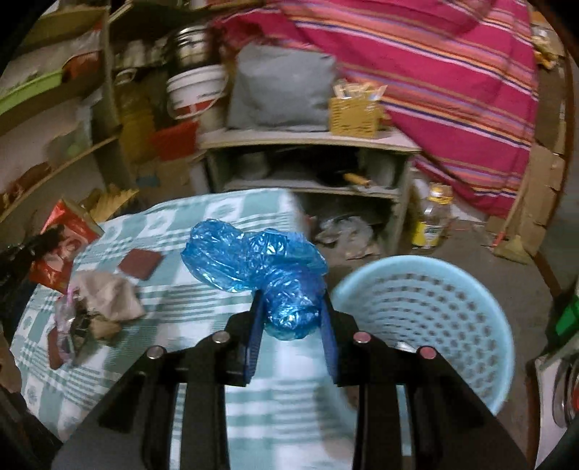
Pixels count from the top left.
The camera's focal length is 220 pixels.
Prompt: How far back from the spot at pixel 101,265 is the spot at pixel 277,180 along the optical axis in centimeters? Use a full sentence.
Response: From the camera, the spot at pixel 277,180 is more distant than the spot at pixel 101,265 by 54.0 centimeters.

Prompt: Need depth of the spot at pixel 357,68 from the camera. (in centimeters) Use a full sentence.
Response: Relative to the camera, the spot at pixel 357,68 sits at a depth of 71.8 centimeters.

Prompt: I'd like the distance from the camera to the spot at pixel 174,294. (in centimeters) Use a full sentence.
Response: Measured from the camera, the spot at pixel 174,294 is 28.0 centimeters away.

Prompt: Between the spot at pixel 277,244 and the spot at pixel 174,161, how much farther out is the latter in centimeters? Use a full sentence.
Response: The extra depth of the spot at pixel 174,161 over the spot at pixel 277,244 is 60.4 centimeters.

Prompt: Estimate depth: the spot at pixel 448,327. (in centimeters) Use a full sentence.
Response: The camera is separated from the spot at pixel 448,327 by 26.4 centimeters.

